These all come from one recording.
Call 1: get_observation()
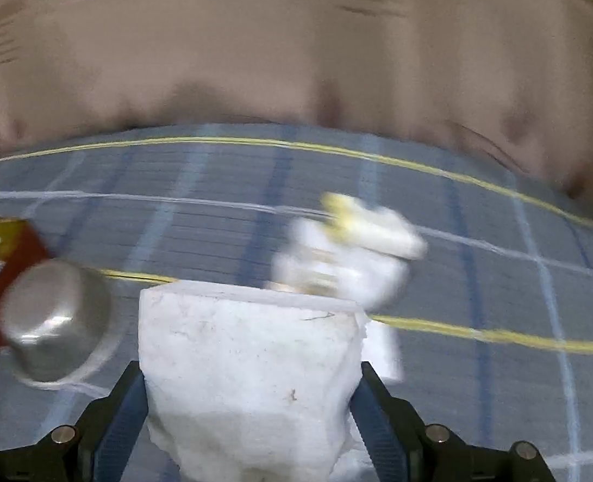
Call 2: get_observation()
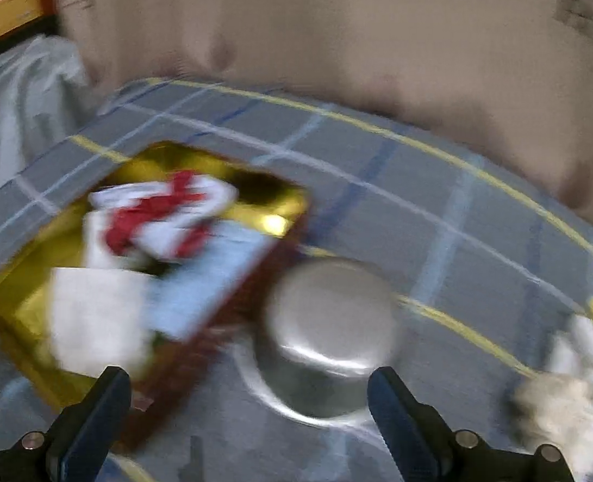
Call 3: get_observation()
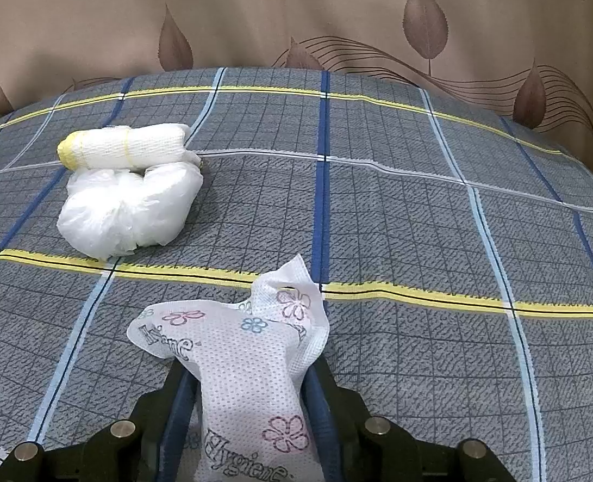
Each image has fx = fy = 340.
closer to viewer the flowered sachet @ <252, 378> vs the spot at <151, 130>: the flowered sachet @ <252, 378>
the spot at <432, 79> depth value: 0.326m
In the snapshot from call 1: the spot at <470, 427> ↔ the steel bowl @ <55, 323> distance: 0.314m
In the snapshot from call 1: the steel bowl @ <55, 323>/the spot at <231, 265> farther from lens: the spot at <231, 265>
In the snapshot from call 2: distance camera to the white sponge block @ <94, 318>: 0.176m
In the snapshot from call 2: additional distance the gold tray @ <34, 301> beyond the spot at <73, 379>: 0.039m
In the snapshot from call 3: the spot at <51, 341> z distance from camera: 0.119m
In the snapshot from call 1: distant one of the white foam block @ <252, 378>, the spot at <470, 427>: the spot at <470, 427>
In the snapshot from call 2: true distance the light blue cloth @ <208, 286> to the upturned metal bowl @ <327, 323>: 0.079m
